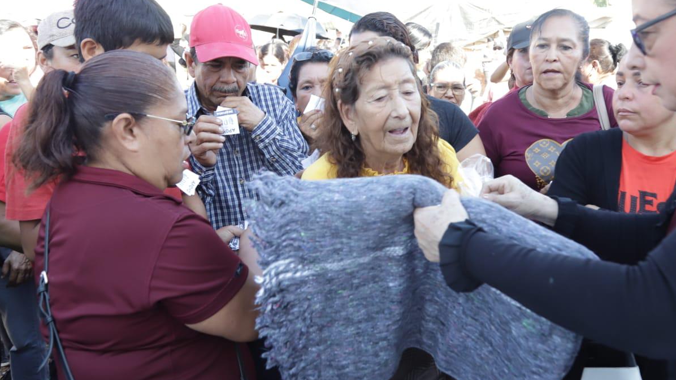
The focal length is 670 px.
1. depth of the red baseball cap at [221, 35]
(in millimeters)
The red baseball cap at [221, 35] sits 1789 millimeters from the camera.
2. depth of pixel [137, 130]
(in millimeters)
Pixel [137, 130] sits 1137 millimeters from the camera.
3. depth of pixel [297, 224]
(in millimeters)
Pixel [297, 224] sits 980 millimeters from the camera.
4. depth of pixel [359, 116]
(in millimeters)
Pixel [359, 116] sits 1468 millimeters from the camera.
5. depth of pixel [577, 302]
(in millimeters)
Pixel [577, 302] sits 822 millimeters from the camera.
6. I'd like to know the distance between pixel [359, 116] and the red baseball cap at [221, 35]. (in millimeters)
Straight-line distance, pixel [359, 116] to the red baseball cap at [221, 35]: 550 millimeters.
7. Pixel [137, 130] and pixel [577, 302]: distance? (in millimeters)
A straight line from pixel [137, 130] to pixel [577, 302] would be 758 millimeters long.
